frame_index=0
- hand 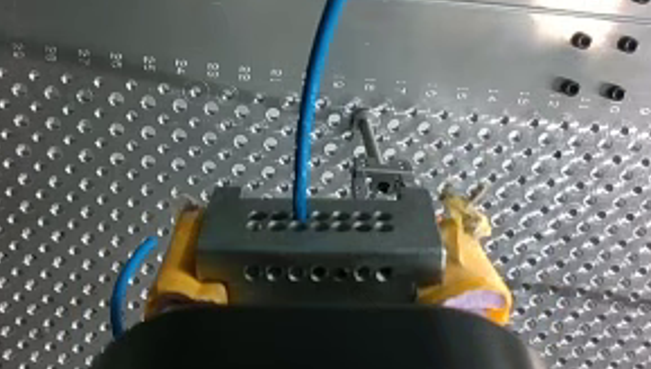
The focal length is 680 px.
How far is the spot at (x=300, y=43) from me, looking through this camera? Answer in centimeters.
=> 42.9
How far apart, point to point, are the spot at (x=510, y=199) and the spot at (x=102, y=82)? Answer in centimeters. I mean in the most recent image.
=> 28.3
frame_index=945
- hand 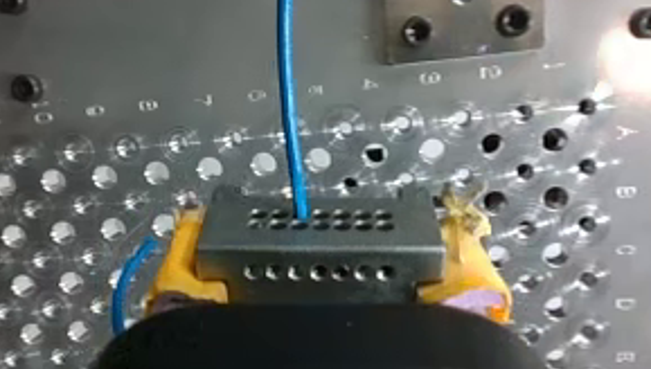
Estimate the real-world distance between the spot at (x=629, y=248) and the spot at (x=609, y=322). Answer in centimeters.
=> 2.9
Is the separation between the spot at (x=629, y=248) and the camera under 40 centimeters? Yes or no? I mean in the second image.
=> Yes
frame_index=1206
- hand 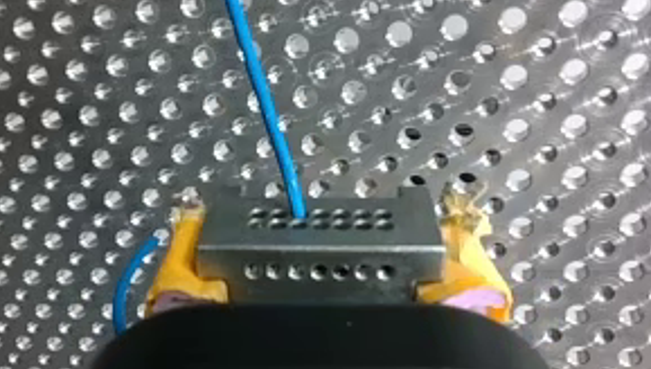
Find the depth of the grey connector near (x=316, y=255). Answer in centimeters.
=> 11.8
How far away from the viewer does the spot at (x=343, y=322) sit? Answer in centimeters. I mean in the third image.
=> 8.8
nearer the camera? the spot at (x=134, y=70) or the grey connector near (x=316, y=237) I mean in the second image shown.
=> grey connector near (x=316, y=237)
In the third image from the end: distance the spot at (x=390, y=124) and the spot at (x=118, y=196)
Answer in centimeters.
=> 19.1
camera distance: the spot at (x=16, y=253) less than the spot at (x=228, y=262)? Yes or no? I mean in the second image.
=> No
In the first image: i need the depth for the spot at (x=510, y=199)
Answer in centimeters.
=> 46.8
